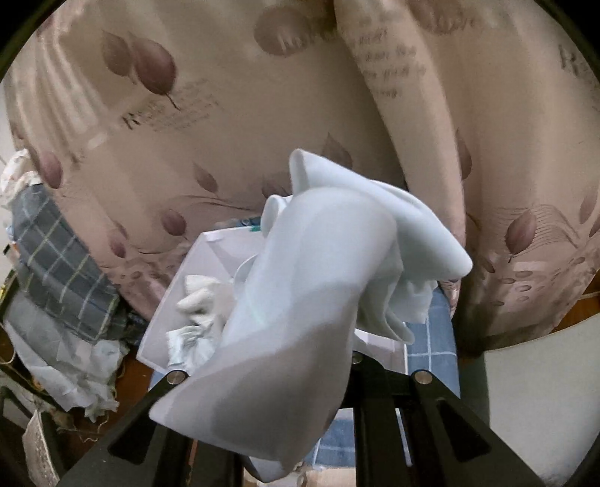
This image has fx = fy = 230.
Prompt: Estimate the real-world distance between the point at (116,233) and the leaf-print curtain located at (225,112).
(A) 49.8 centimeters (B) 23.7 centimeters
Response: (A) 49.8 centimeters

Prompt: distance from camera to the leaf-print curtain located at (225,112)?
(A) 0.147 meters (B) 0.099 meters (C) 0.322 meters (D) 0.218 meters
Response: (C) 0.322 meters

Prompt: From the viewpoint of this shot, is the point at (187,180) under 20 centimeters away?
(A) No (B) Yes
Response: (A) No

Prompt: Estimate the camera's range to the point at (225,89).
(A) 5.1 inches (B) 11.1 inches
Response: (B) 11.1 inches

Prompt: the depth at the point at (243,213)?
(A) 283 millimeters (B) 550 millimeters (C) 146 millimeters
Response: (B) 550 millimeters

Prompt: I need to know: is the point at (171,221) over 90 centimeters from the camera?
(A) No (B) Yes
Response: (A) No

